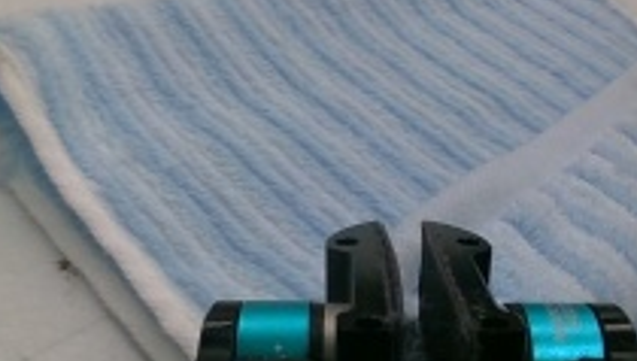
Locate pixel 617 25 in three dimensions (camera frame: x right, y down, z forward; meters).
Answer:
(0.131, -0.067, 0.292)

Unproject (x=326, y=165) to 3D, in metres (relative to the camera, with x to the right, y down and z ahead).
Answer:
(0.002, -0.004, 0.193)

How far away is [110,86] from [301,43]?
0.070 m

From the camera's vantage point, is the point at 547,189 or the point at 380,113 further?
the point at 380,113

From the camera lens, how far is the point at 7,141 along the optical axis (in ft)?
0.564

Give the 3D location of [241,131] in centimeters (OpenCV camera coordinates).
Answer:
(-2.2, -1.4, 19.6)

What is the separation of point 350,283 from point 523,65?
0.183m

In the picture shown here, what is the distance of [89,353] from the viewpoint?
5.43 inches

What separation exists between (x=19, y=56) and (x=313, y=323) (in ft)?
0.432

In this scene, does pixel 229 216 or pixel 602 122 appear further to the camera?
pixel 602 122

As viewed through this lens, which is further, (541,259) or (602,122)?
(602,122)

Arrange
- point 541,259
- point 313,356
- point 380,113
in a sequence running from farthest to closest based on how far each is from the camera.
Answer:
point 380,113, point 541,259, point 313,356

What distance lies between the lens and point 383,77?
232 millimetres

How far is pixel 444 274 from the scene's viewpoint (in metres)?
0.089

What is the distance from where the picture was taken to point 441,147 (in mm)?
210

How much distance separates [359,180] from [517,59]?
0.339ft

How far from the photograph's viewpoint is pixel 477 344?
76 millimetres

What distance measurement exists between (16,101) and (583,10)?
0.238 m

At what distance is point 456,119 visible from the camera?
22.1 cm

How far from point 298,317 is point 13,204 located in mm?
110

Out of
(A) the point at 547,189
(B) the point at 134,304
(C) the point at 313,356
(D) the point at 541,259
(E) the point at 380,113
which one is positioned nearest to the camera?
(C) the point at 313,356

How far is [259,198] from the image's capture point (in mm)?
176

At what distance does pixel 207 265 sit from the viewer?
0.154 metres
